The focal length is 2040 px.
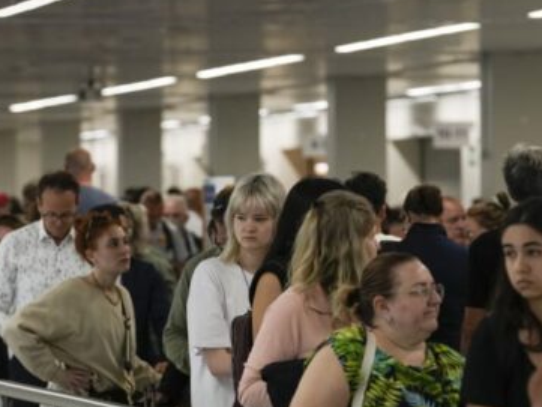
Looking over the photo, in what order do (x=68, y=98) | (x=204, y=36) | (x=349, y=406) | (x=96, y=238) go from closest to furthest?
(x=349, y=406) < (x=96, y=238) < (x=204, y=36) < (x=68, y=98)

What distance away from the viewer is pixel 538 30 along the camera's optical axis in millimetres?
22658

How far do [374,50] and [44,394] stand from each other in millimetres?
18335

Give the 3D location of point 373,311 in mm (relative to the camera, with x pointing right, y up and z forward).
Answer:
(263, -278, 5278)

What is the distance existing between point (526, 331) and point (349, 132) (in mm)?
25950

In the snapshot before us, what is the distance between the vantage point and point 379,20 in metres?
20.7

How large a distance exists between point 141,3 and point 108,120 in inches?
971

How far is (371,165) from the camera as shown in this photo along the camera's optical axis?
3035 cm

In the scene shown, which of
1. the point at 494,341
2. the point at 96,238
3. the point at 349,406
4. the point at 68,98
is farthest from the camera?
the point at 68,98

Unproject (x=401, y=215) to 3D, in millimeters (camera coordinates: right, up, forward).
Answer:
(783, -72, 12282)

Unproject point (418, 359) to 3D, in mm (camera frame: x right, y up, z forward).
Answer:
(377, -401, 5269)

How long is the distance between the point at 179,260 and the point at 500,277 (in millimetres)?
15233

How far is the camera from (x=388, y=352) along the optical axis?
17.2ft

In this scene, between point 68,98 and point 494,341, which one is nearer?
point 494,341

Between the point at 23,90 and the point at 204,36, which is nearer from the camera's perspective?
the point at 204,36

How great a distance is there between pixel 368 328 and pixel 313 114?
125 feet

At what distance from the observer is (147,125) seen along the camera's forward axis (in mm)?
38295

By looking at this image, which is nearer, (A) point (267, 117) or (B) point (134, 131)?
(B) point (134, 131)

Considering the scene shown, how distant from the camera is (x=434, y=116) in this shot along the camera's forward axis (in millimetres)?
39168

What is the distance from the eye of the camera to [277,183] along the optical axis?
24.3 ft

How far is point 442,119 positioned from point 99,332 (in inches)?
1212

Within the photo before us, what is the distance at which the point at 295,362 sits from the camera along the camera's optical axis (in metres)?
5.97

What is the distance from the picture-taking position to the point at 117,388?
8361mm
